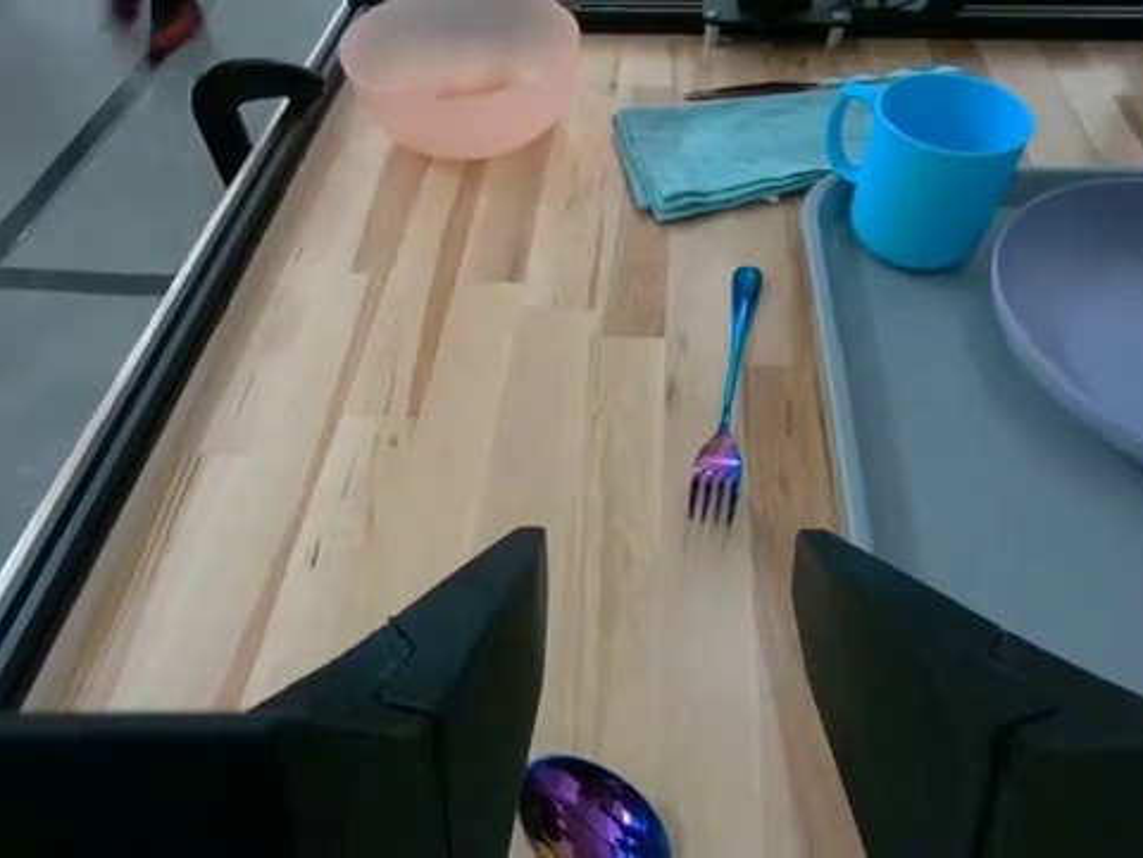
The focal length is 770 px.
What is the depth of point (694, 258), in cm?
50.5
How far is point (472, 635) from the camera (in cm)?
7.3
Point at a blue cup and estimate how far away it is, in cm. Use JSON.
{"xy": [953, 127], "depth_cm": 46.5}
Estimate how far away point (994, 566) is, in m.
0.360
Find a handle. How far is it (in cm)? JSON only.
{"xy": [746, 275], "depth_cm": 48.6}
